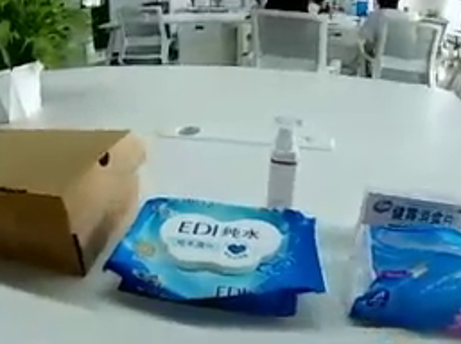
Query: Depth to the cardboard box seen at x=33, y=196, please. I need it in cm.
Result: 29.7 centimeters
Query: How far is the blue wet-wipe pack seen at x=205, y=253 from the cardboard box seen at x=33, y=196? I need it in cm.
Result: 16.2 centimeters
